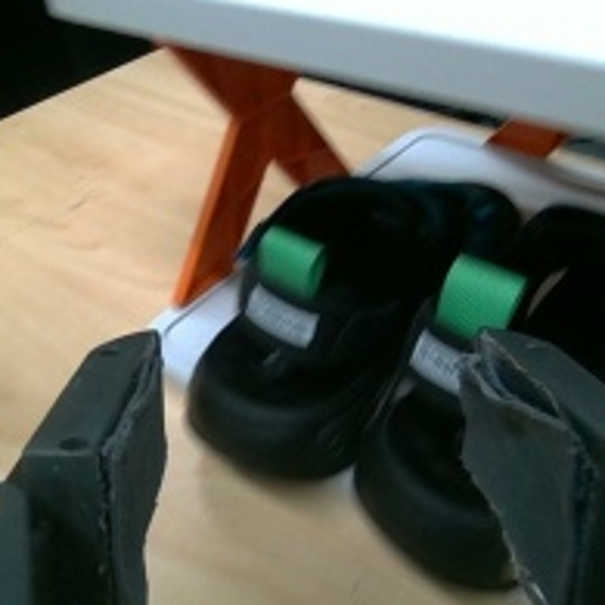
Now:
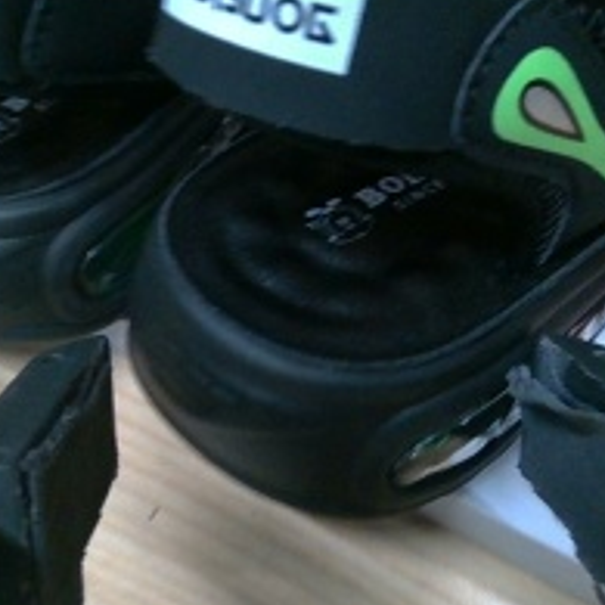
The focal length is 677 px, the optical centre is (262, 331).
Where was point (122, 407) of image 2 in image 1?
[332, 526]
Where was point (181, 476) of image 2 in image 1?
[368, 570]
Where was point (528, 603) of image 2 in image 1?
out of view
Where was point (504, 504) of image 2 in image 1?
hidden
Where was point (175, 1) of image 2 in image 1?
[418, 360]
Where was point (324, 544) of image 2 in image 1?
out of view
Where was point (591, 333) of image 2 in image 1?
out of view
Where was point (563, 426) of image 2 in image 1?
on the gripper
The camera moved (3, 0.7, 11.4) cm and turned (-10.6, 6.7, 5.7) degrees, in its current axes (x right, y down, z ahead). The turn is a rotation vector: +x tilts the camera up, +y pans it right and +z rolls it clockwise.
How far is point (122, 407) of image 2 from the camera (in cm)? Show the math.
Match in image 1: (332, 526)
Lens distortion: small
Corrected for the turn = (332, 526) rotated by (10.6, -6.7, -5.7) degrees = (264, 391)
Shift in x = 264 - 122 = 142 px
Pixels from centre = 264 - 262 = 2 px
Depth = (focal length * move right - pixels from centre * move ahead) / shift = (677 * 3 - 2 * 11.4) / 142 = (2031 - 22.8) / 142 = 2008.2 / 142 = 14.1 cm
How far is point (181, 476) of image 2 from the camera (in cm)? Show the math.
Match in image 1: (368, 570)
Lens distortion: small
Corrected for the turn = (368, 570) rotated by (10.6, -6.7, -5.7) degrees = (301, 427)
Shift in x = 301 - 181 = 120 px
Pixels from centre = 301 - 262 = 39 px
Depth = (focal length * move right - pixels from centre * move ahead) / shift = (677 * 3 - 39 * 11.4) / 120 = (2031 - 444.6) / 120 = 1586.4 / 120 = 13.2 cm
